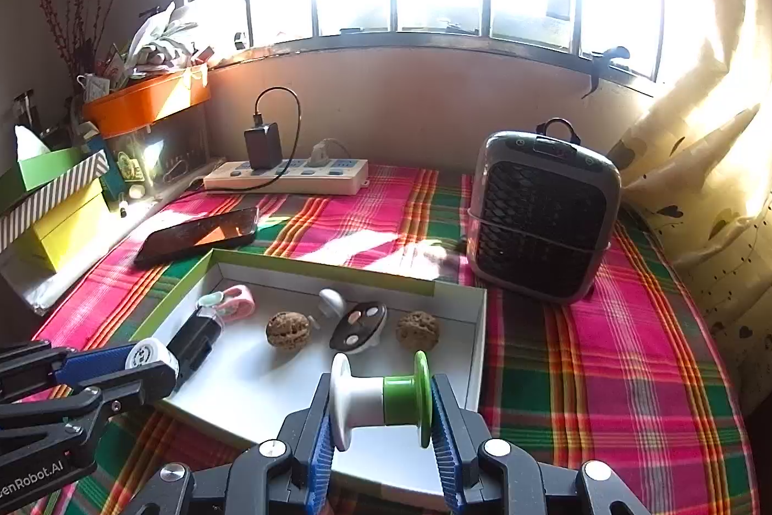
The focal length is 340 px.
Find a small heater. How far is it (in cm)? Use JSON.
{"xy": [546, 196], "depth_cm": 21.5}
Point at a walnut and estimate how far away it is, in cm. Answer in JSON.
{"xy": [417, 330], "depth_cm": 22.2}
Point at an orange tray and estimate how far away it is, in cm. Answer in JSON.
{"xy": [142, 104], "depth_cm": 38.2}
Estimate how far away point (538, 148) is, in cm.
20.5
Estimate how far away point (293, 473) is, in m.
0.07
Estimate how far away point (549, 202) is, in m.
0.22
